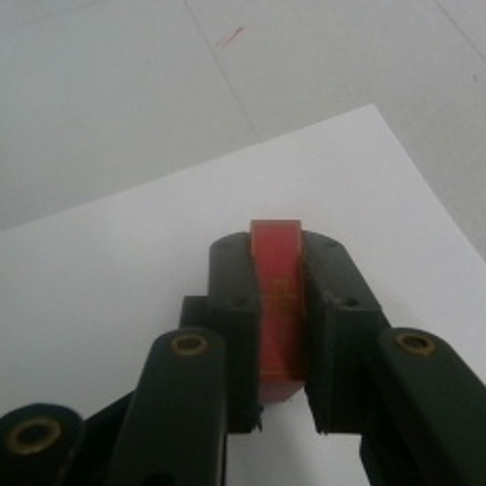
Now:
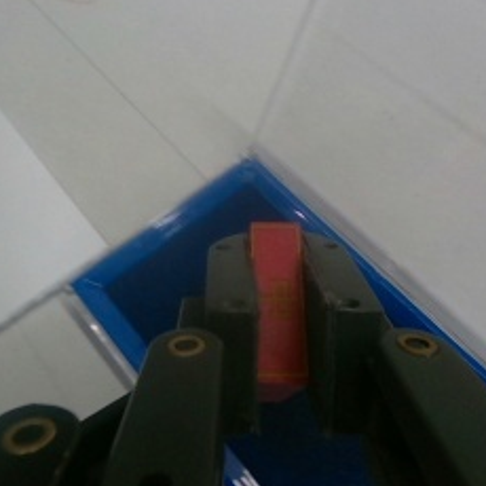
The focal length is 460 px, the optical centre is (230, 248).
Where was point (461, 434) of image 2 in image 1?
on the gripper
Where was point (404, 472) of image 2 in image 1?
on the gripper
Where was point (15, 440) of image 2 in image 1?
on the gripper
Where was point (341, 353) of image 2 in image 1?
on the gripper
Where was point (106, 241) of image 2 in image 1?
out of view
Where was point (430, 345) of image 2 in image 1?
on the gripper
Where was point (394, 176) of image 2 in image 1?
out of view
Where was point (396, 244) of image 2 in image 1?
out of view
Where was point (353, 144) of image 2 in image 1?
out of view
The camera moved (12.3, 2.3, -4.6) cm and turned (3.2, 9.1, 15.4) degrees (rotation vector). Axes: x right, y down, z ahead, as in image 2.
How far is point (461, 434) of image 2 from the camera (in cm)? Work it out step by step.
In image 1: it moves with the camera, so can't triangulate
Depth ≈ 5.3 cm
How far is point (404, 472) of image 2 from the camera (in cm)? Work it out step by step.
In image 1: it moves with the camera, so can't triangulate
Depth ≈ 6.4 cm
